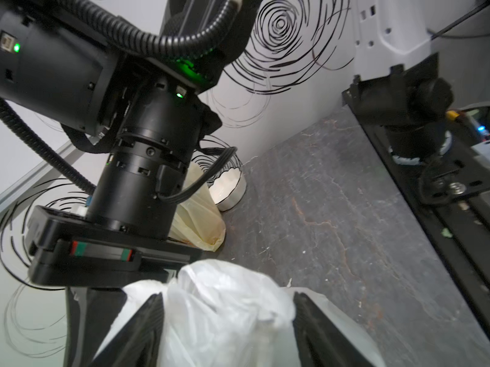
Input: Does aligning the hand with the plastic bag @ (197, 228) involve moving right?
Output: no
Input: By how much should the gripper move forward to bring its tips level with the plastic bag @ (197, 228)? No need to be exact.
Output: 32 cm
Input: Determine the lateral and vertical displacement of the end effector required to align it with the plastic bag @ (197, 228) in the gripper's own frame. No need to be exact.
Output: 7 cm to the left, then 21 cm down
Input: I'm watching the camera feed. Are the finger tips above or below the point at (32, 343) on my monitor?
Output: above
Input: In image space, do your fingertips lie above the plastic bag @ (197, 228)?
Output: no
